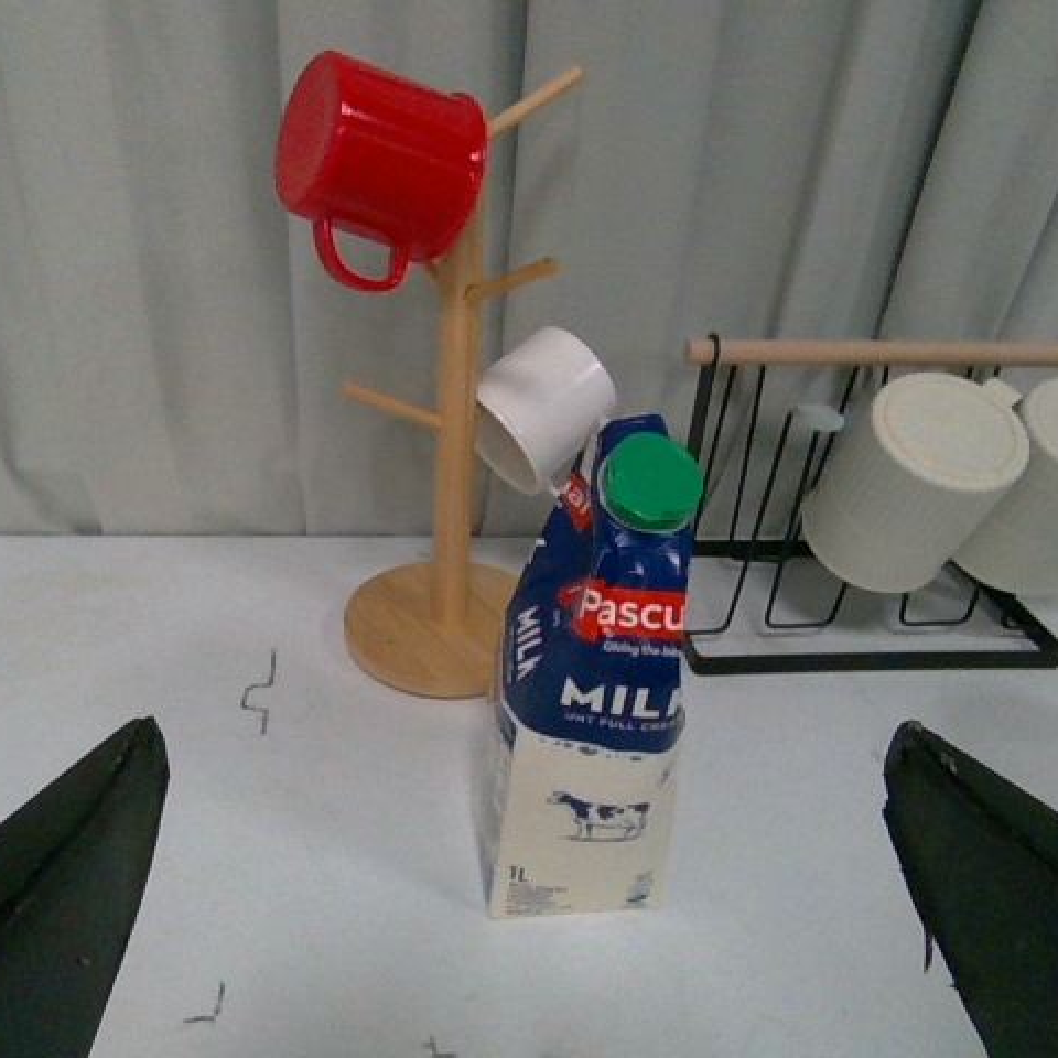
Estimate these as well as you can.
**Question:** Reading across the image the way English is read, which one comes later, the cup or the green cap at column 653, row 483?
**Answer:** the green cap

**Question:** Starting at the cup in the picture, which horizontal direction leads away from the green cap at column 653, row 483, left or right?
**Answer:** left

